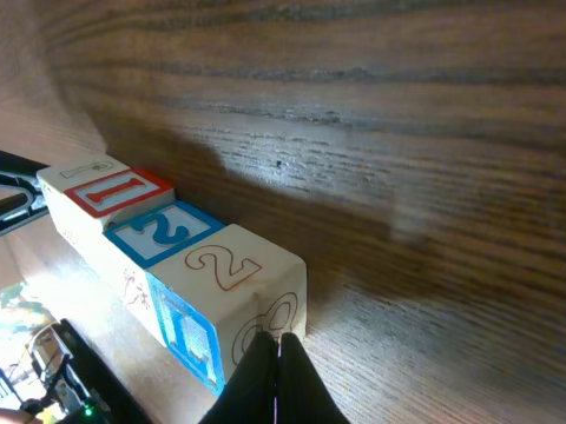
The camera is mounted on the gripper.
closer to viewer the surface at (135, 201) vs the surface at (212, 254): the surface at (212, 254)
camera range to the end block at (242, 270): 0.10 meters
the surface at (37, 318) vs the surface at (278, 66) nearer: the surface at (278, 66)
